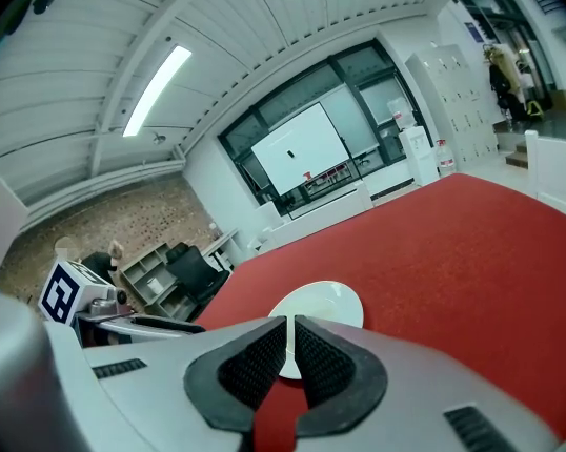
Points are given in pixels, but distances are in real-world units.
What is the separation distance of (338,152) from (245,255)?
263.6 centimetres

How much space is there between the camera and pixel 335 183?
2891 millimetres

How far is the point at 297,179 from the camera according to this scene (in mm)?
2333

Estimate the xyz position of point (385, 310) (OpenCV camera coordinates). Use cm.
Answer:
(11.6, 9.3, 14.4)

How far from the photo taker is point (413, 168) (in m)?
1.90

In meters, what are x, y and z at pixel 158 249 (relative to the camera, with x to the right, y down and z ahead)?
(-1.964, 0.325, 2.131)

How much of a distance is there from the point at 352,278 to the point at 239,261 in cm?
326.9

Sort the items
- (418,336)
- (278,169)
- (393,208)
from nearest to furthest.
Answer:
(418,336)
(393,208)
(278,169)

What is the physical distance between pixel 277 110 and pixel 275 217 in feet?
6.95

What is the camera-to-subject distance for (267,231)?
21.87 inches

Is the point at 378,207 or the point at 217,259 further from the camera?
the point at 217,259

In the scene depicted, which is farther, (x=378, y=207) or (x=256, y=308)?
(x=378, y=207)

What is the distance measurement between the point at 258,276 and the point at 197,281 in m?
1.87

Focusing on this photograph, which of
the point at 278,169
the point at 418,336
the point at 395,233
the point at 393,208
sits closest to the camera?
the point at 418,336

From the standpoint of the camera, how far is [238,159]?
10.411 feet

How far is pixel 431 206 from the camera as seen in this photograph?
251 millimetres

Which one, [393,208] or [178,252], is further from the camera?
[178,252]

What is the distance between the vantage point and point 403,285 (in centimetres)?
15.7

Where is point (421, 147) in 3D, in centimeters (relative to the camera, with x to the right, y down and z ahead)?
(183.9, -111.8, 164.9)

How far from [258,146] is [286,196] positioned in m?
1.20

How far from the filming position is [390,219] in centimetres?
30.5

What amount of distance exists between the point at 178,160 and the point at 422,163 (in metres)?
4.18

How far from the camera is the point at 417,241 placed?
0.20m
